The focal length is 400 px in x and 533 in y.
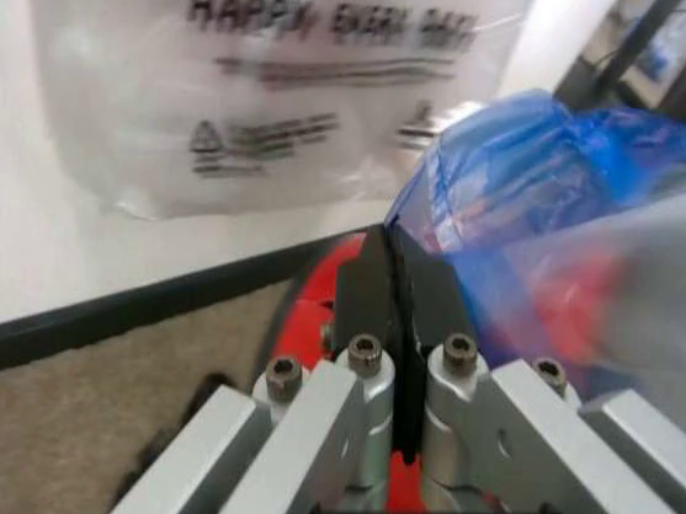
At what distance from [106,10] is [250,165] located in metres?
0.110

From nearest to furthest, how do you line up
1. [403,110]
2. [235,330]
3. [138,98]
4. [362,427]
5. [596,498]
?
1. [596,498]
2. [362,427]
3. [138,98]
4. [403,110]
5. [235,330]

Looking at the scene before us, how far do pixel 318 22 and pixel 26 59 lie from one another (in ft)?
0.556

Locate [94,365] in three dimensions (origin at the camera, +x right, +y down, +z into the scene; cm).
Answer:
(-25.2, 8.3, 41.0)

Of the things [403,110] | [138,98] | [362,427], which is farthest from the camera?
[403,110]

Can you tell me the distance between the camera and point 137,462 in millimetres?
386

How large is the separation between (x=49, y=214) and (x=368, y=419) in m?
0.312

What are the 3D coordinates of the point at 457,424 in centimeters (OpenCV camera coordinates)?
(2.5, 2.7, 8.7)

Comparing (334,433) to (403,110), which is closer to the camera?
(334,433)

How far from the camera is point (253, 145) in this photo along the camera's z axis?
0.919 feet

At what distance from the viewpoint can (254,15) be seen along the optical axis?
0.238 metres

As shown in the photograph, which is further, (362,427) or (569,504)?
(362,427)

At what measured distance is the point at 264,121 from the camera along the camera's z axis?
276mm

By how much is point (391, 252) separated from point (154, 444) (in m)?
0.360

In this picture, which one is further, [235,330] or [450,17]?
[235,330]

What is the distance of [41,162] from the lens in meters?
0.271

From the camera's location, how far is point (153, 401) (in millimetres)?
418

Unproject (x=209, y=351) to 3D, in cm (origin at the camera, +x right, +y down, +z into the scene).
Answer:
(-15.3, 8.1, 46.6)

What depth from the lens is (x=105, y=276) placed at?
1.218ft

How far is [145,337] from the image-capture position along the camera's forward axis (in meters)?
0.443

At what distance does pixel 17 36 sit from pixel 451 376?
0.264 metres

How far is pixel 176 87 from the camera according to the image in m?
0.239

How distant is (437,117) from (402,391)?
30.1 centimetres
